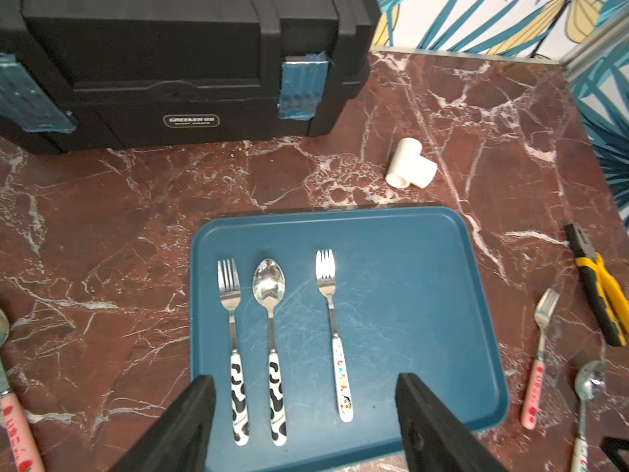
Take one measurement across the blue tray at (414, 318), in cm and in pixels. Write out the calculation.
True size ≈ 38.4 cm
Edges: (191, 351), (492, 325)
Size in the image = √((492 - 191)² + (351 - 325)²) = 302 px
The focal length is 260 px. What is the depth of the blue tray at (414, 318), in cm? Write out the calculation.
Depth = focal length × true size / size in the image = 260 × 38.4 / 302 = 33.1 cm
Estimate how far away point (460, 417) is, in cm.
32.7
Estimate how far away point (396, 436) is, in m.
0.308
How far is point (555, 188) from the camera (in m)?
0.457
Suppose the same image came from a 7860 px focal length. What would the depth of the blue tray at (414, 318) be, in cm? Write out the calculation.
Depth = focal length × true size / size in the image = 7860 × 38.4 / 302 = 999.4 cm
